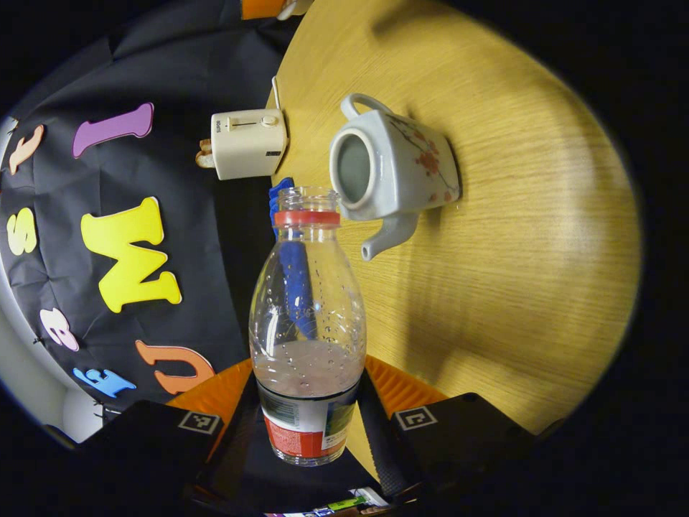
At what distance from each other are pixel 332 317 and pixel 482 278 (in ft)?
0.359

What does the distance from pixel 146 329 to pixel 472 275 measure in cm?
79.7

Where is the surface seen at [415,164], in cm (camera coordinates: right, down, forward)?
(3.9, -5.6, 10.7)

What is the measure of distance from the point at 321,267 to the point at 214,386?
0.091 m

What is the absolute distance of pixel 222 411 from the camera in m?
0.066

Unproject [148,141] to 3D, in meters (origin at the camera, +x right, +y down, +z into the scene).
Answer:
(-0.503, -0.368, 0.355)

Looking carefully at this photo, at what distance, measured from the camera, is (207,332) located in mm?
539

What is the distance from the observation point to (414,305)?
199 millimetres

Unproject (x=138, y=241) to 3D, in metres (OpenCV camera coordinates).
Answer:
(-0.532, -0.054, 0.412)

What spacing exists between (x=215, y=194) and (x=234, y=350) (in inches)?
20.30

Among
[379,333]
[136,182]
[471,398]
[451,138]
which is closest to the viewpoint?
[471,398]

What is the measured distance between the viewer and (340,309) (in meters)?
0.096

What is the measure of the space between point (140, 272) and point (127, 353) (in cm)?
38.9

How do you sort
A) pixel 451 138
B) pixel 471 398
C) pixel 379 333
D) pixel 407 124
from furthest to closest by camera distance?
1. pixel 379 333
2. pixel 451 138
3. pixel 407 124
4. pixel 471 398

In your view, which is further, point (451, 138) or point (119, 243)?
point (119, 243)

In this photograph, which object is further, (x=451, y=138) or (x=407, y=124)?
(x=451, y=138)

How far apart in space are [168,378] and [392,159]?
92.3 centimetres

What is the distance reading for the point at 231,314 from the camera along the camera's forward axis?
55.7 cm

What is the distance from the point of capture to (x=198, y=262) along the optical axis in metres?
0.502

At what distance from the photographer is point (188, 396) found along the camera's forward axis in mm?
69

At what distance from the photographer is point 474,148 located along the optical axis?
119 mm

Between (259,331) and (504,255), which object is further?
(504,255)

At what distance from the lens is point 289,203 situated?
0.096m
